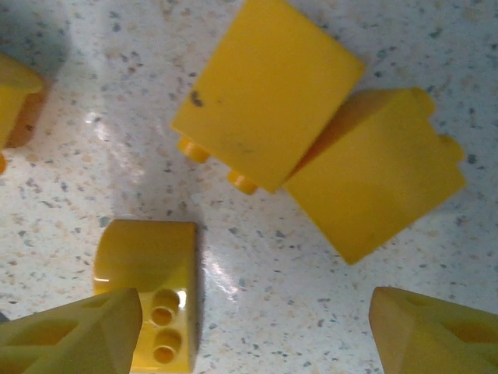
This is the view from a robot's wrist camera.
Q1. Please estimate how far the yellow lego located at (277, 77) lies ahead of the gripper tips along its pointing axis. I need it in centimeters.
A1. The yellow lego located at (277, 77): 0.8 cm.

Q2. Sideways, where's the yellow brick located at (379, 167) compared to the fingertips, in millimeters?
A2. Roughly 32 mm right.

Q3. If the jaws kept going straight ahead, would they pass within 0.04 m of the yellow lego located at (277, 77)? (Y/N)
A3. N

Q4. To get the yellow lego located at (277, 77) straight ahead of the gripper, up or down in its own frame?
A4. Move up.

